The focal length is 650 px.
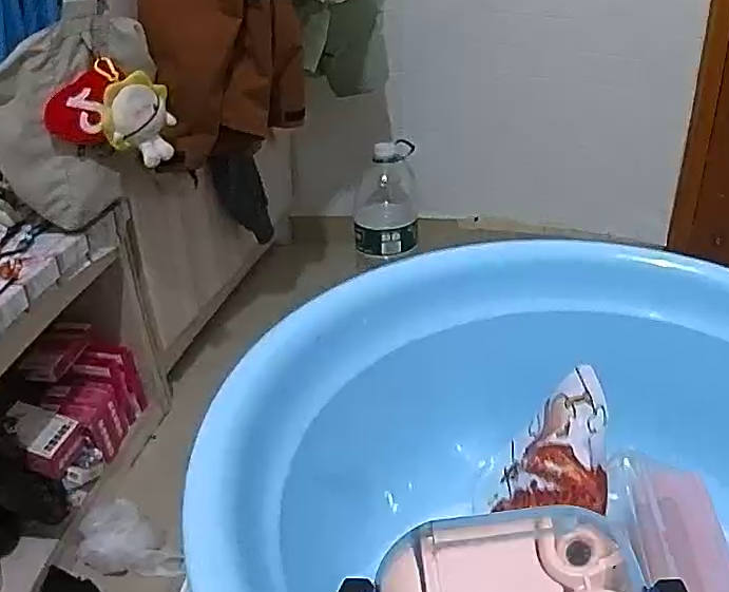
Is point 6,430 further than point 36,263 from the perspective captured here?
Yes

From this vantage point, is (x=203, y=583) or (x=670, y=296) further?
(x=670, y=296)

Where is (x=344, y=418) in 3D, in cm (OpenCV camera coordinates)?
(-0.7, 4.3, 22.9)

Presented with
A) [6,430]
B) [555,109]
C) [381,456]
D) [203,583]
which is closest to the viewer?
[203,583]

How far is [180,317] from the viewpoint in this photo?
4.131 feet

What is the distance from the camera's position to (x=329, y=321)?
0.233 m

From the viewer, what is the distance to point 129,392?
1.105 m

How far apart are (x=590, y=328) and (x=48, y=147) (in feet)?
2.744

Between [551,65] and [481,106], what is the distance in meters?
0.194

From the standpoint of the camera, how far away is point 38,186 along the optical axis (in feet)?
2.877

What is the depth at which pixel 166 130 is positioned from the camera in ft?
2.982

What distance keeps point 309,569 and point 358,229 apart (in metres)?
1.426

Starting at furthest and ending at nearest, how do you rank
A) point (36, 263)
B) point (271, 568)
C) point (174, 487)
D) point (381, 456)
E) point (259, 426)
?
1. point (174, 487)
2. point (36, 263)
3. point (381, 456)
4. point (259, 426)
5. point (271, 568)

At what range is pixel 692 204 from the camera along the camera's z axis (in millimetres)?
1462

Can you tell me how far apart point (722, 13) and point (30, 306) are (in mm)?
1451

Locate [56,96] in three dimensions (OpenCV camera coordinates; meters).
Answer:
(-0.437, -0.291, 0.811)

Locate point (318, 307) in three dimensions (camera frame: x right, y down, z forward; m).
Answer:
(-0.017, 0.004, 0.234)

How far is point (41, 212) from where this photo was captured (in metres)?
0.906

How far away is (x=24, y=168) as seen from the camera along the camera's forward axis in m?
0.859

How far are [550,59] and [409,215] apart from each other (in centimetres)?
50.7

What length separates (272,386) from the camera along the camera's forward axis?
0.205m

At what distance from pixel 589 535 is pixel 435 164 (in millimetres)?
1574
